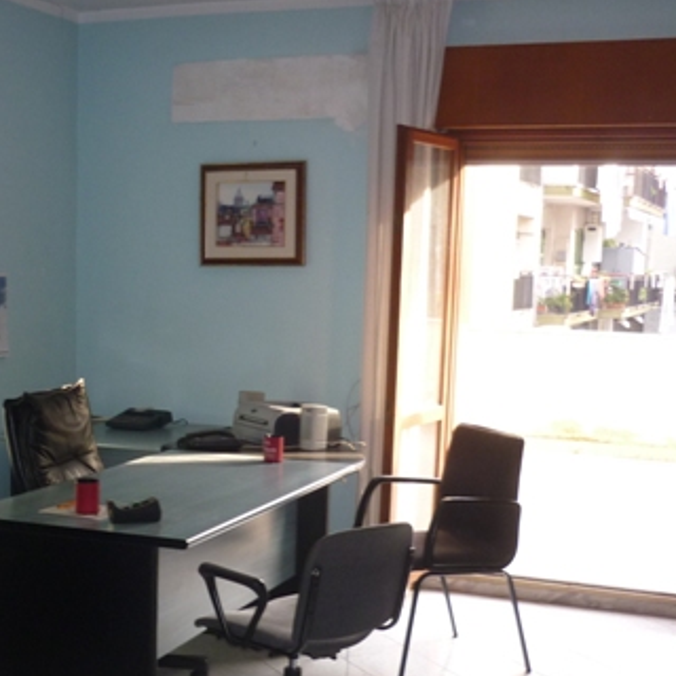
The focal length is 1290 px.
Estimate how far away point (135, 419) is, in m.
5.960
